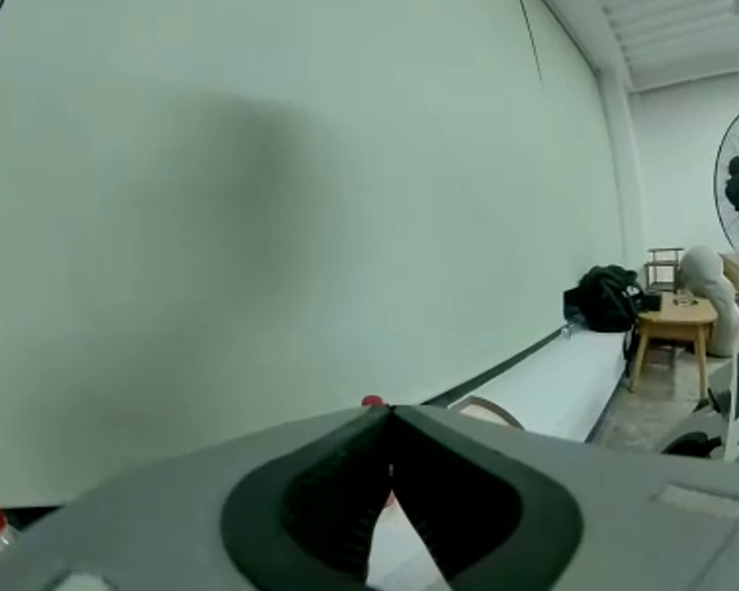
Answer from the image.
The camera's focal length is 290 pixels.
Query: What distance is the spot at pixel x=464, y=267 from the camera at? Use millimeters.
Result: Around 710 millimeters.
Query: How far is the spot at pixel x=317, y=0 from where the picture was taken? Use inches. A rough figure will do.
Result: Around 17 inches.
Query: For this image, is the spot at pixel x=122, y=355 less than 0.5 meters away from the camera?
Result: Yes.
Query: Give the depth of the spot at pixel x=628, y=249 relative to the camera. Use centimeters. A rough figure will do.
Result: Around 223 centimeters.
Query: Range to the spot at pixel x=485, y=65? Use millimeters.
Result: Around 772 millimeters.
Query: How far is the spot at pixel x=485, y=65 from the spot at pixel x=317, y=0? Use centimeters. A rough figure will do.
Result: Around 64 centimeters.
